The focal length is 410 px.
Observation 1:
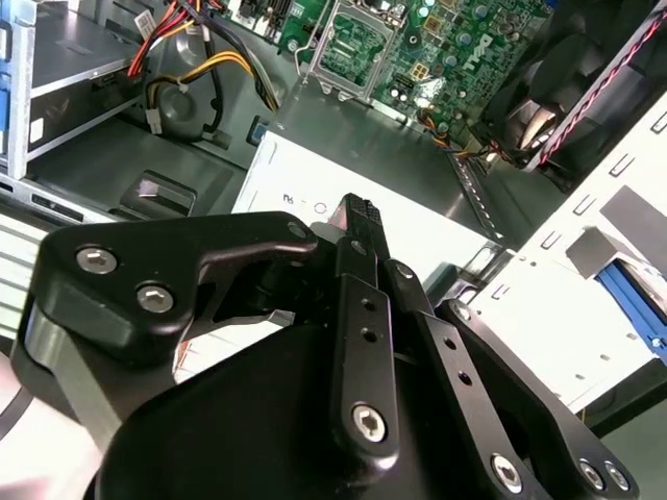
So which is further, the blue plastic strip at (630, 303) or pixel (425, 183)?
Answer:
blue plastic strip at (630, 303)
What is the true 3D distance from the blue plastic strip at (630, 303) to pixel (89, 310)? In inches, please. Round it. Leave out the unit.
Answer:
15
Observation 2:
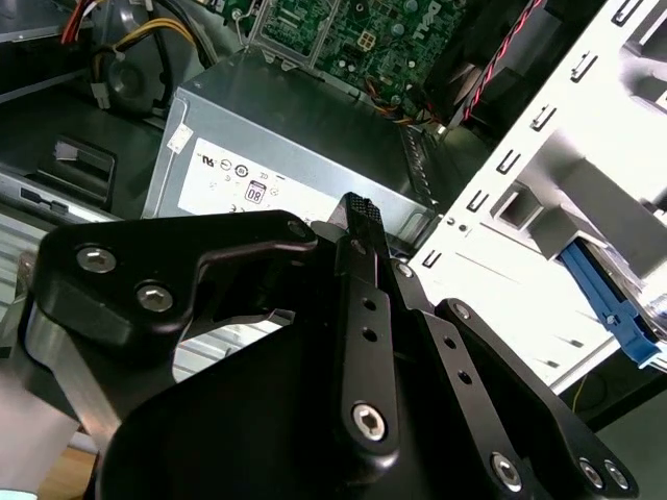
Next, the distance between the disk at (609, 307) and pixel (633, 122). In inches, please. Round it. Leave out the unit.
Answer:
6
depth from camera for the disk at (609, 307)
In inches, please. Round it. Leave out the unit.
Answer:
11
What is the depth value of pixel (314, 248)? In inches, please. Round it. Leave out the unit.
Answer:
5
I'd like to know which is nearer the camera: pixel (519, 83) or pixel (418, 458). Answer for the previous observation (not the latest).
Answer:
pixel (418, 458)
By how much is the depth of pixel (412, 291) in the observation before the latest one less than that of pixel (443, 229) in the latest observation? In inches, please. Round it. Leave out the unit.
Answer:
3
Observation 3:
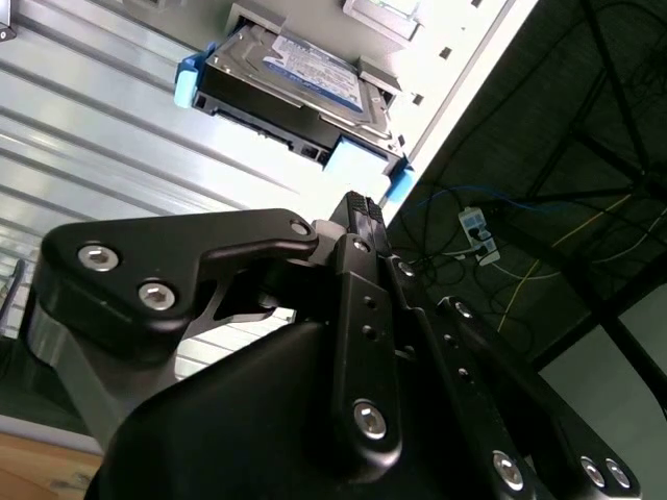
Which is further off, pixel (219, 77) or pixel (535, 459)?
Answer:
pixel (219, 77)
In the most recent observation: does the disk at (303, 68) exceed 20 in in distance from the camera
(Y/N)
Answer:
N
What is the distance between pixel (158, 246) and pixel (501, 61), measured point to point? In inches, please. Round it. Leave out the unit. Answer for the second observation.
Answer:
6
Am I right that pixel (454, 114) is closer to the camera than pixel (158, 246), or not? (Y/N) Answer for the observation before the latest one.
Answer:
N
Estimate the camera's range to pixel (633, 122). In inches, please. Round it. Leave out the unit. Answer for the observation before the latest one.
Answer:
13
